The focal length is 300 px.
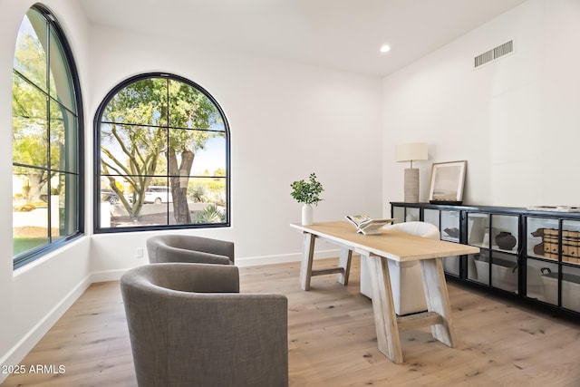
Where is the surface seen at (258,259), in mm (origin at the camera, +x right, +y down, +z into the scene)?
(-441, 934, 4250)

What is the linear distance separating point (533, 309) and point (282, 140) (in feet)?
11.2

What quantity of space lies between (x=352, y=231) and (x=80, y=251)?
276 cm

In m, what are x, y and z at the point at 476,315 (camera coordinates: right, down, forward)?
(1.61, 1.06, 2.61)

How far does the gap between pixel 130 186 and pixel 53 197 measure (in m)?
1.05

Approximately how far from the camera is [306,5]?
3090 millimetres

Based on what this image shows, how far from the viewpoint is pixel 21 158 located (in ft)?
7.13

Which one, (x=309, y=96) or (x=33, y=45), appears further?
(x=309, y=96)

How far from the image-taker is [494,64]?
11.1 ft

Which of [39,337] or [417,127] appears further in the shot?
[417,127]

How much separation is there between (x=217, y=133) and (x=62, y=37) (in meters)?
1.86

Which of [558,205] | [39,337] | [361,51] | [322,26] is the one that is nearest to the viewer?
[39,337]

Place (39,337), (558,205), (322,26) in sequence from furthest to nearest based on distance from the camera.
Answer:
(322,26)
(558,205)
(39,337)

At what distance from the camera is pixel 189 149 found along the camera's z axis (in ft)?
13.2

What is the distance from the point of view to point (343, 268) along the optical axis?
3422 millimetres

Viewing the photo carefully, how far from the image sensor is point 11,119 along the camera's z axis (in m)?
1.90

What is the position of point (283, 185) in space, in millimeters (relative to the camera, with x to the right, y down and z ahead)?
(-99, -119, 4395)

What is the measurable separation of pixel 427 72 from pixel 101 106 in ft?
14.1

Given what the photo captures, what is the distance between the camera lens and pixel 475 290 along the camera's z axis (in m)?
3.28

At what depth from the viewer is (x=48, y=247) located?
2.53 meters

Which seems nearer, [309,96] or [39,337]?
[39,337]

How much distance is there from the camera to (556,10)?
9.29 ft

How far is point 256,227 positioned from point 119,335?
2.21 m
